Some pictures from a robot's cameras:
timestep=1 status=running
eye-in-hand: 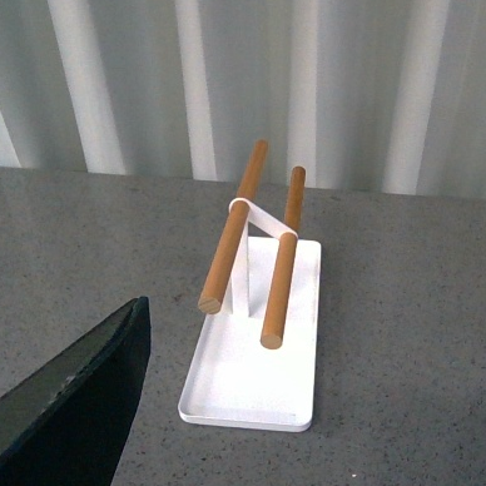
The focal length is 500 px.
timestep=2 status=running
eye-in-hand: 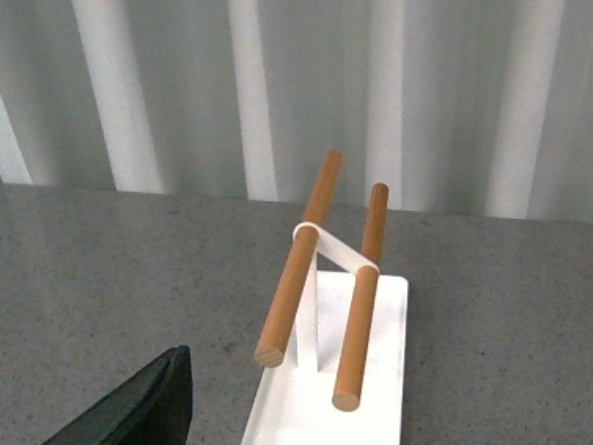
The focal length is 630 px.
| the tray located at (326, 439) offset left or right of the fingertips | 5 cm to the left |
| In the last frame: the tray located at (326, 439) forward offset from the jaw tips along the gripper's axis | 23 cm |
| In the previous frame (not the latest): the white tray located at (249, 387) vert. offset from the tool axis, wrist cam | 26 cm down |
